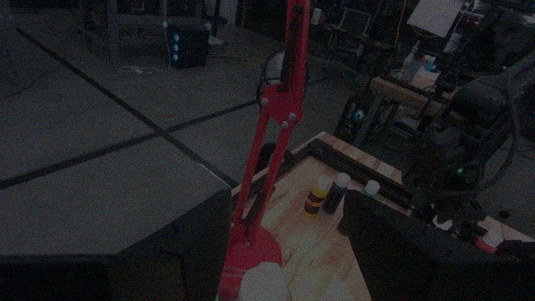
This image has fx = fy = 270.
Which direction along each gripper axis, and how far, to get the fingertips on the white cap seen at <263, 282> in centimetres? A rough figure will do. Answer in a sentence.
For the tool tip to get to the white cap seen at <263, 282>, move it 2 centimetres to the left, 16 centimetres down and 11 centimetres forward.
